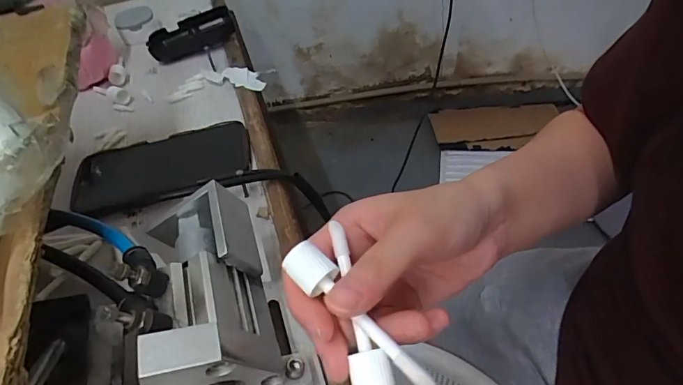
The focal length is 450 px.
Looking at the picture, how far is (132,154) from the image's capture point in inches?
17.98

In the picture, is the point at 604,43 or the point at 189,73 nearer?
the point at 189,73

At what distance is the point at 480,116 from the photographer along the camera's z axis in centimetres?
157.4

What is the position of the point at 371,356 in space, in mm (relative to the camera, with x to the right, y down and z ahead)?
(13, 70, 190)

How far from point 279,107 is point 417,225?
4.850 feet

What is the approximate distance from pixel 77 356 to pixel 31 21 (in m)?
0.253

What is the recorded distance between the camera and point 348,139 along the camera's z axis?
1.549 m

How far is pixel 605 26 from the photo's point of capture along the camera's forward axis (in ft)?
4.131

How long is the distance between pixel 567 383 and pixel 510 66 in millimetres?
1262

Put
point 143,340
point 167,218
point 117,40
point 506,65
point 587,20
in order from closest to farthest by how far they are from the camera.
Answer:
point 143,340 < point 167,218 < point 117,40 < point 587,20 < point 506,65

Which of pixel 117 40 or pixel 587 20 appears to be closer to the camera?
pixel 117 40

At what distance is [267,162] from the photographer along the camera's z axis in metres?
0.421

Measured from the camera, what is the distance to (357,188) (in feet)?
5.216

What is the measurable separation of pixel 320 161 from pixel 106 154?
1.055 m

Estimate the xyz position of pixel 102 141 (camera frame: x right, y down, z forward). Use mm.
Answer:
(-260, -55, 485)

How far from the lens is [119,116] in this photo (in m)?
0.513

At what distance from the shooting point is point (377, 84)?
5.027 ft

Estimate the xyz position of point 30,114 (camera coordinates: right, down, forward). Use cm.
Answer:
(-18.6, -4.6, 26.6)

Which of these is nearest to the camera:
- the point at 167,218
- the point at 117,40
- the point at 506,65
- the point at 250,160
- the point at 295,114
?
the point at 167,218

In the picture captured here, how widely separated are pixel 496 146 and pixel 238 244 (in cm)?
129.8

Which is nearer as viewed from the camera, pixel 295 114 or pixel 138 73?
pixel 138 73

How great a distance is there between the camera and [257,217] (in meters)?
0.388

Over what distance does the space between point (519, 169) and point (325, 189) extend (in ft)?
4.154
